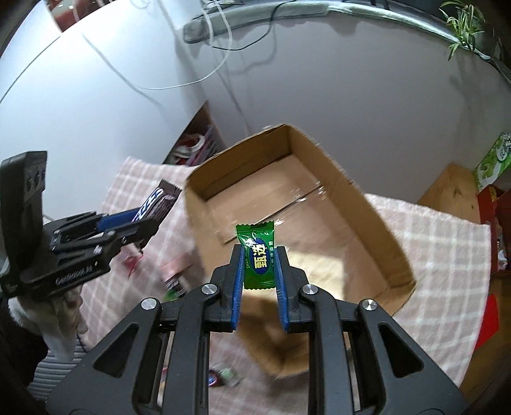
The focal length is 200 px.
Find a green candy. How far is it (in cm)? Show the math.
Pixel: (256, 238)
Endpoints: (254, 224), (261, 288)
Size in the image = √((261 − 254)² + (288 − 224)²) = 64 px
True size ≈ 4.3 cm
Depth = focal length × true size ÷ size in the image = 200 × 4.3 ÷ 64 = 13.4 cm
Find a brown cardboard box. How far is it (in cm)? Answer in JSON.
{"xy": [277, 176], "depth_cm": 28.1}
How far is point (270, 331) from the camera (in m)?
0.193
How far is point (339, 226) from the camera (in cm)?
23.1
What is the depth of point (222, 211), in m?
0.276
